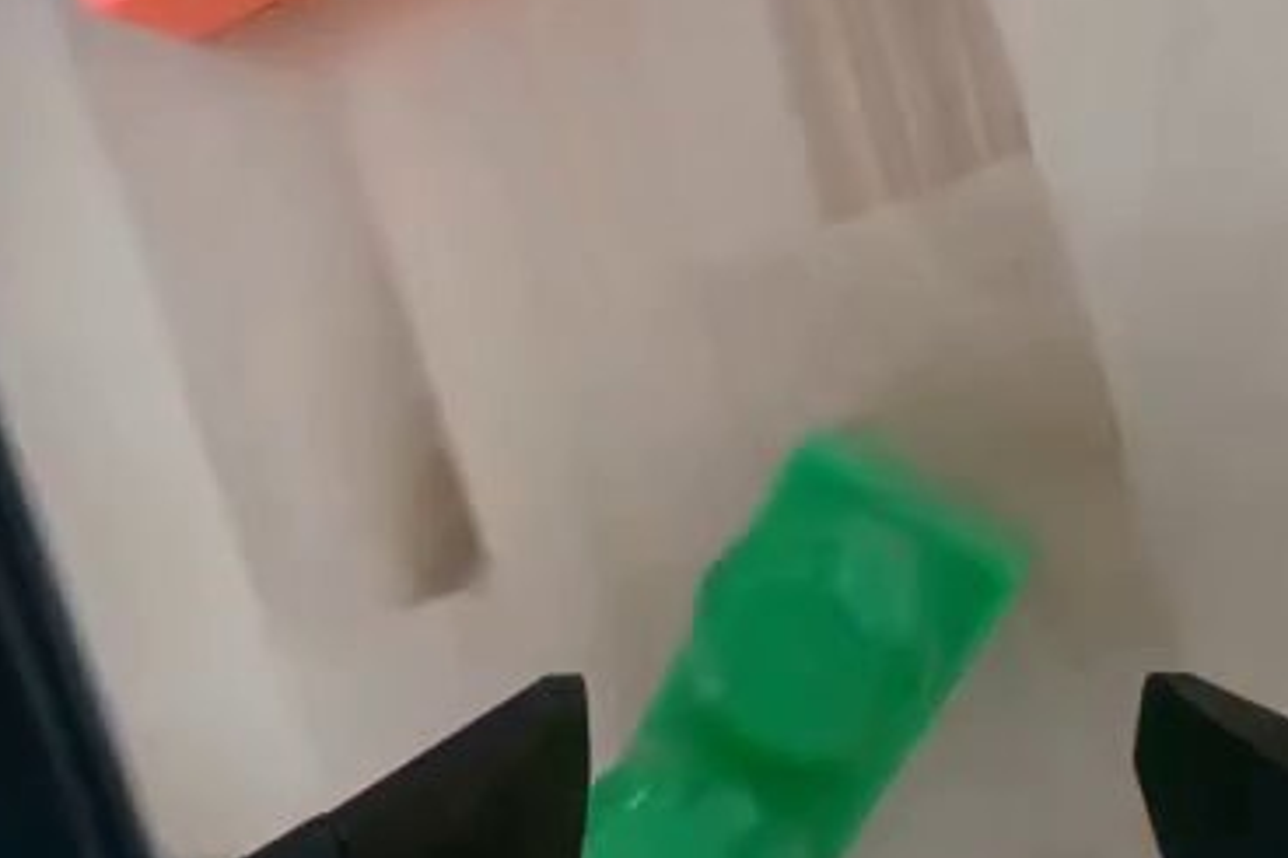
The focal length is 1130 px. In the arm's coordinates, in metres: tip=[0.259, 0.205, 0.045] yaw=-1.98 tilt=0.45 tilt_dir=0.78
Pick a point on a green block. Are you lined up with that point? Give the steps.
Green block: at (803, 702)
Spot straight below the gripper: (899, 680)
Gap right in the picture ≈ -0.010 m
Gap up in the picture ≈ -0.003 m
Picture right, in the arm's axes = (cos(yaw), sin(yaw)) = (cos(-1.98), sin(-1.98)) = (-0.398, -0.917)
Picture up, in the arm's axes = (-sin(yaw), cos(yaw)) = (0.917, -0.398)
Move = gap right × picture right + gap up × picture up = -0.010 × (-0.398, -0.917) + (-0.003) × (0.917, -0.398) = (0.001, 0.010) m
Goal = tip + move = (0.259, 0.205) + (0.001, 0.010) = (0.260, 0.215) m
Distance to move = √(0.001² + 0.010²) = 0.010 m
Lined up (within 0.02 m)? 0.010 < 0.02, so yes
